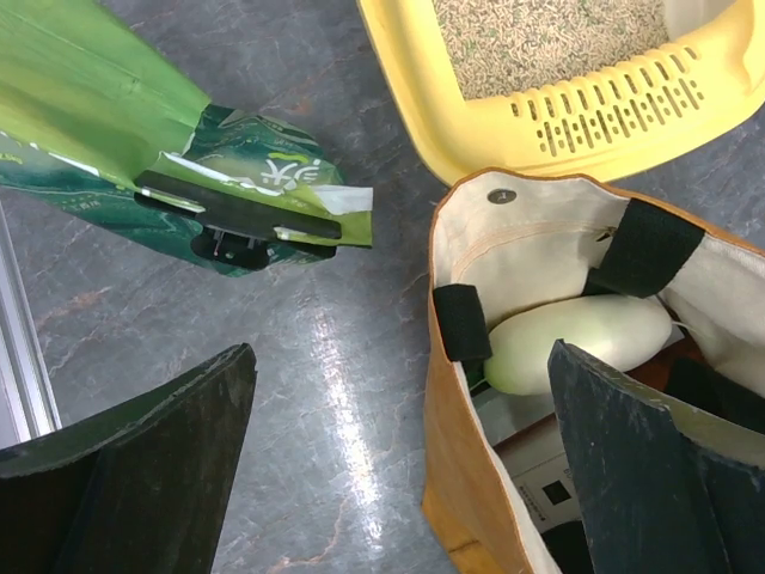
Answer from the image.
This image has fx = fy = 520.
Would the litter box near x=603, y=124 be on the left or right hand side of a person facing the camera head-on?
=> left
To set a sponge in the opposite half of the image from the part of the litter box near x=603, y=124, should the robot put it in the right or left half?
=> left
